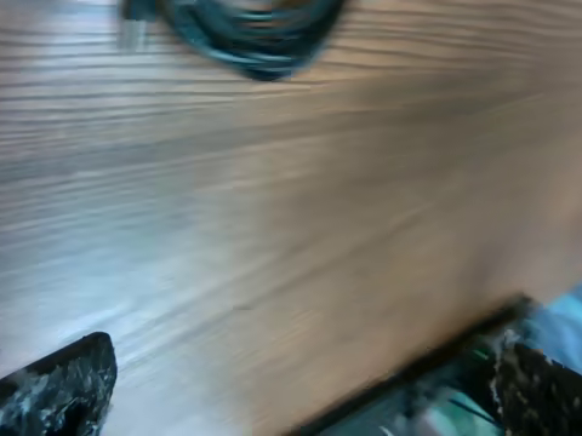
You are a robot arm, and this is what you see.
**Question:** How far back from the lens is point (x=49, y=50)?
(1) 355 mm (2) 167 mm
**Answer:** 2

**Question:** Please report the distance between the lens and point (x=580, y=45).
(1) 365 mm (2) 232 mm (3) 576 mm (4) 147 mm
**Answer:** 1

**Question:** Ranking point (x=435, y=321) and point (x=146, y=382) by distance from the camera, which comes out farther?
(1) point (x=146, y=382) (2) point (x=435, y=321)
**Answer:** 2

